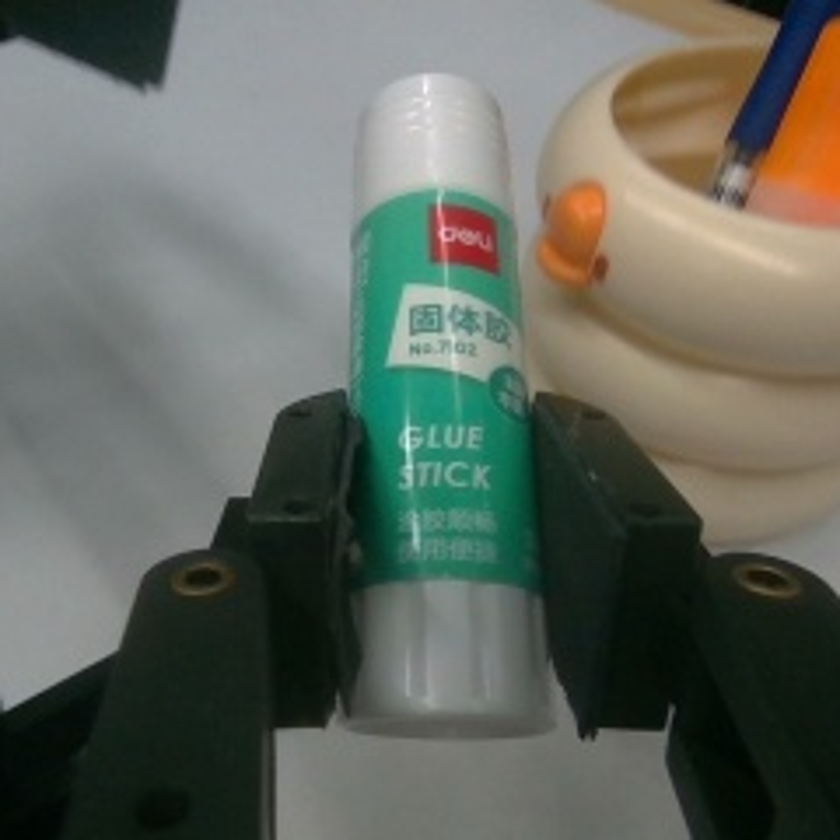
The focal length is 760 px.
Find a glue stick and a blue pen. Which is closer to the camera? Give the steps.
Glue stick: at (449, 614), depth ≈ 7.1 cm
Blue pen: at (764, 120), depth ≈ 18.3 cm
Depths: 7.1 < 18.3
Answer: glue stick
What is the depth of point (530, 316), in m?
0.198
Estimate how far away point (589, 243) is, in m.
0.158
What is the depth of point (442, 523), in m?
0.075
